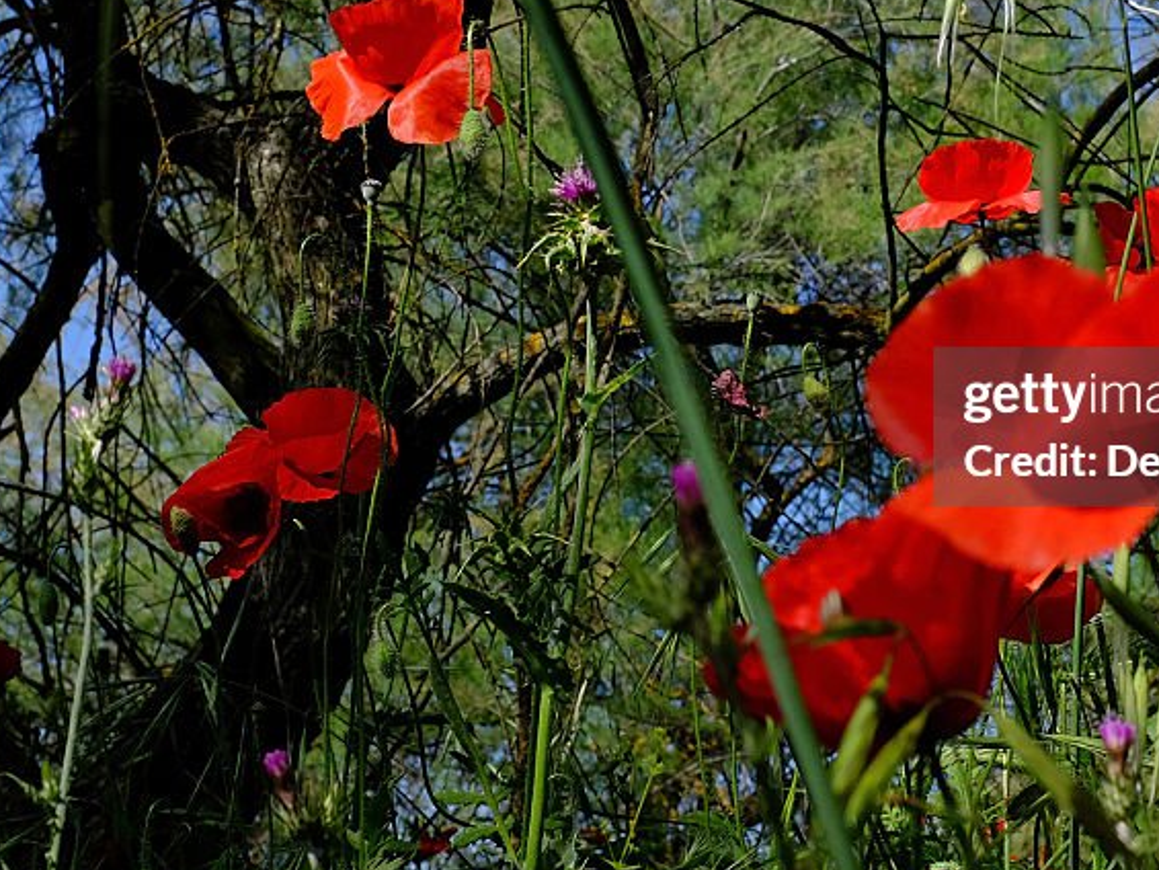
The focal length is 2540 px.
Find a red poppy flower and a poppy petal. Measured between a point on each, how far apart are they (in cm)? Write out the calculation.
Red poppy flower: pixel (1086, 321), depth ≈ 41.8 cm
Poppy petal: pixel (1030, 528), depth ≈ 39.8 cm
Difference in the image plane ≈ 3.3 cm
Depth difference = 41.8 - 39.8 = 2.0 cm
Total distance = sqrt(difference in the image plane^2 + depth difference^2) = sqrt(3.3^2 + 2.0^2) = 3.9 cm
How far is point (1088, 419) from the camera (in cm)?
42.6
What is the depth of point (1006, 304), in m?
0.424
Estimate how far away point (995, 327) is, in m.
0.428
